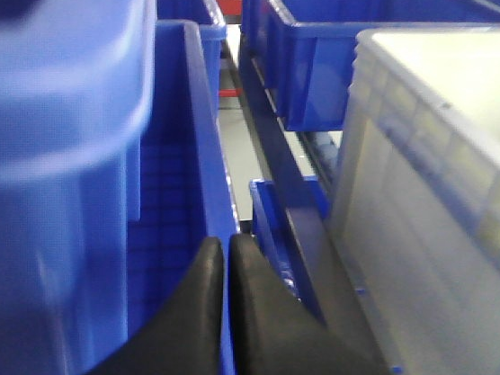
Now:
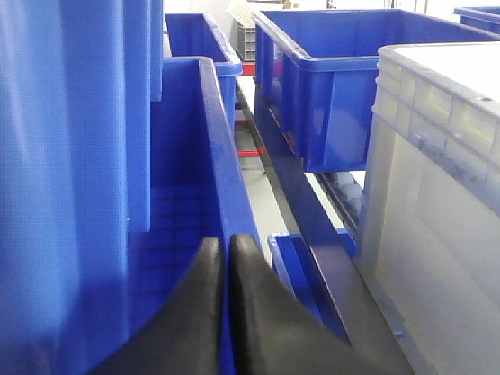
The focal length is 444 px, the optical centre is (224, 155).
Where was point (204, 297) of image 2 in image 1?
on the gripper
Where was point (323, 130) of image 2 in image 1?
[304, 93]
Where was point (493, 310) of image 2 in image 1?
[436, 283]
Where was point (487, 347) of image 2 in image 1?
[430, 312]
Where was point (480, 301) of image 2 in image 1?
[427, 274]
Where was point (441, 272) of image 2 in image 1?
[397, 245]
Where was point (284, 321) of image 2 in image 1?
on the gripper
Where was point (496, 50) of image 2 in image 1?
[469, 37]
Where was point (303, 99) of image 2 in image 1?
[286, 62]
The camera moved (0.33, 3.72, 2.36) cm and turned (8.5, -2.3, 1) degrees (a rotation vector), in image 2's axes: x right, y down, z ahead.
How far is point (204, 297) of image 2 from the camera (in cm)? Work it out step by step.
Match in image 1: it moves with the camera, so can't triangulate
Estimated depth ~ 8.6 cm
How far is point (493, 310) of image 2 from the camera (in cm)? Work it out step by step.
Match in image 1: (436, 283)
Lens distortion: small
Without the rotation = (436, 283) rotated by (-8.5, 2.3, -1) degrees = (474, 357)
Shift in y = 357 - 310 = 47 px
Pixels from centre = 357 - 155 = 202 px
Depth = (focal length * move down - pixels from centre * move ahead) / shift = (444 * 3.72 - 202 * 2.36) / 47 = (1651.68 - 476.72) / 47 = 1174.96 / 47 = 25.0 cm
